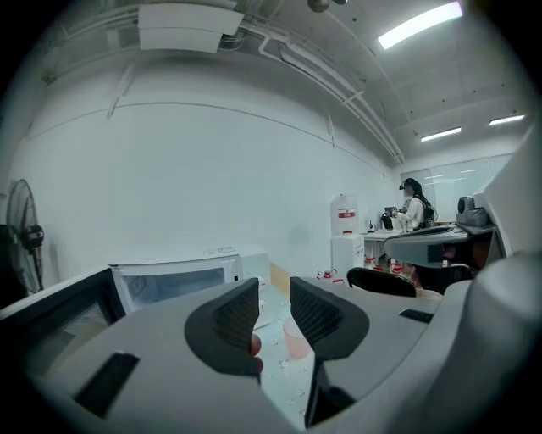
camera-nearest of the surface at x=231, y=259 and the surface at x=207, y=233 - the surface at x=231, y=259
deeper of the surface at x=372, y=119 and the surface at x=306, y=227 - the surface at x=372, y=119
the surface at x=174, y=226 depth estimate - 731 mm
depth reading for the surface at x=368, y=207 - 2071 mm
sensor-to-surface at x=273, y=215 distance - 1088 mm
the surface at x=372, y=119 → the surface at x=368, y=207 length - 1663 mm
